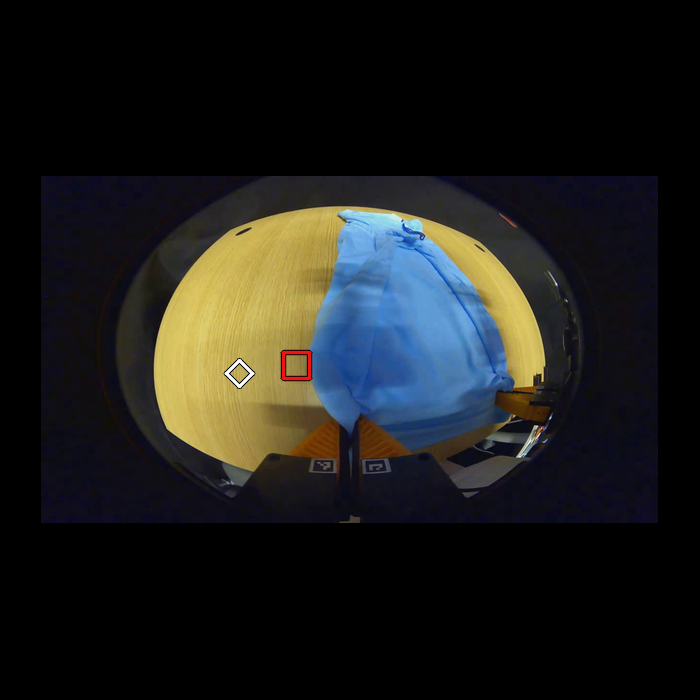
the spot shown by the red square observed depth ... 5.9 in.
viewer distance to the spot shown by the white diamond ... 5.5 in.
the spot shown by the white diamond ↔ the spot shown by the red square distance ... 2.9 in.
